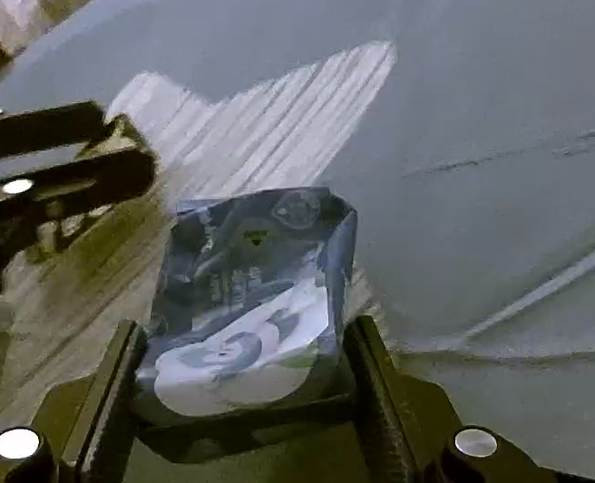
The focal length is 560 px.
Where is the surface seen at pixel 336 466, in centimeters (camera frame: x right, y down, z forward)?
(1.1, 5.6, 13.2)

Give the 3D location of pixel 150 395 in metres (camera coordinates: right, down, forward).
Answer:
(-0.027, 0.029, 0.099)

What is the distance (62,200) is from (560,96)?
16.1cm

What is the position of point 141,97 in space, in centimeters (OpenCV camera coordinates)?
(-7.9, -7.3, 27.0)

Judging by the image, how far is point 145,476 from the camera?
15.0cm

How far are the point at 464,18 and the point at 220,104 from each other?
110mm

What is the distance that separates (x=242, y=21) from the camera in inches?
10.60

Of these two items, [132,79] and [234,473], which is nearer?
[234,473]

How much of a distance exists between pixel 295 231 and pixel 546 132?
0.085 metres

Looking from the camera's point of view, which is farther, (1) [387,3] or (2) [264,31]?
(2) [264,31]

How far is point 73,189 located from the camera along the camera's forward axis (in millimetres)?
165

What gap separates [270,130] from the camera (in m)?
0.213

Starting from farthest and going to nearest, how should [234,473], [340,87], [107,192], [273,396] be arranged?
[340,87] > [107,192] > [234,473] > [273,396]

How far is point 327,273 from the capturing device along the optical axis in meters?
0.120

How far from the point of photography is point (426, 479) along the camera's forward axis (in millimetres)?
76

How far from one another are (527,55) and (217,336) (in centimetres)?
14.3

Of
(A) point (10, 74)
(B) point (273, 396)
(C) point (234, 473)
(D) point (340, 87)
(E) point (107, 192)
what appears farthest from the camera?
(A) point (10, 74)

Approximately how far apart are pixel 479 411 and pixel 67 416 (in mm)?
91

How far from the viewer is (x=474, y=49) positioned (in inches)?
7.45

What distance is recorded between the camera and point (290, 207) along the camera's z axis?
0.456 feet

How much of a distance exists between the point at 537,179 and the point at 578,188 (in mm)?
13

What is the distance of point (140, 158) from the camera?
18.1cm
